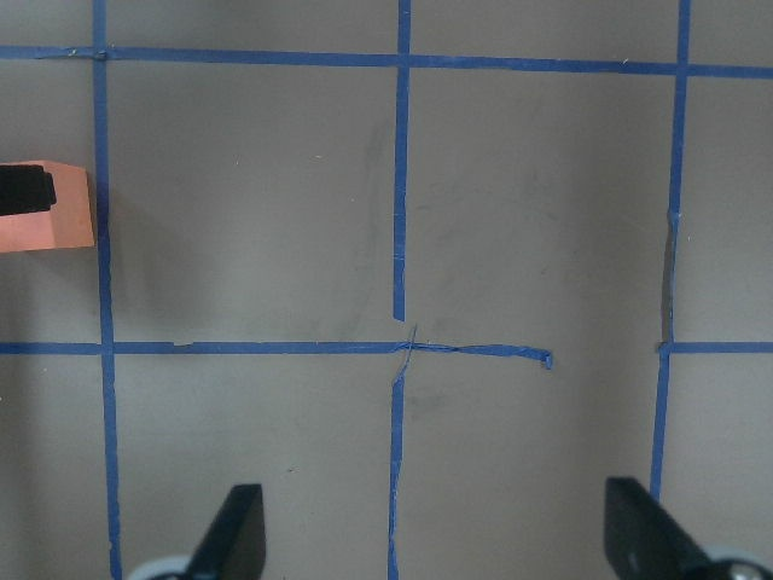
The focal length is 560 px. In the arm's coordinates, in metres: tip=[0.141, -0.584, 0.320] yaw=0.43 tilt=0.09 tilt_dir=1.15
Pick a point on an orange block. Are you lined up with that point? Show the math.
Orange block: pixel (65, 226)
Going straight down, the gripper lands at: (381, 342)
Offset right in the picture ≈ -0.235 m
Offset up in the picture ≈ 0.100 m
Picture right, in the arm's axes = (cos(yaw), sin(yaw)) = (cos(0.43), sin(0.43)) = (0.909, 0.417)
Picture up, in the arm's axes = (-sin(yaw), cos(yaw)) = (-0.417, 0.909)
Move = offset right * picture right + offset up * picture up = -0.235 * (0.909, 0.417) + 0.100 * (-0.417, 0.909) = (-0.255, -0.007) m
Goal = tip + move = (0.141, -0.584) + (-0.255, -0.007) = (-0.114, -0.591) m
Distance to move = sqrt((-0.255)^2 + (-0.007)^2) = 0.255 m
Lined up (within 0.02 m)? 0.255 >= 0.02, so no
